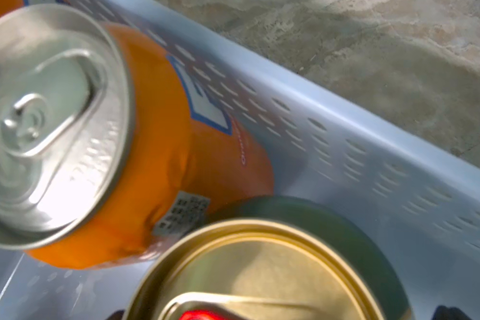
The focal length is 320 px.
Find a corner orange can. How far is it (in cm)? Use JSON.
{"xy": [92, 153], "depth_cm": 7.7}
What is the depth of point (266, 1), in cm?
20.9
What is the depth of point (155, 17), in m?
0.12
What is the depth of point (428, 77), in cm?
18.0
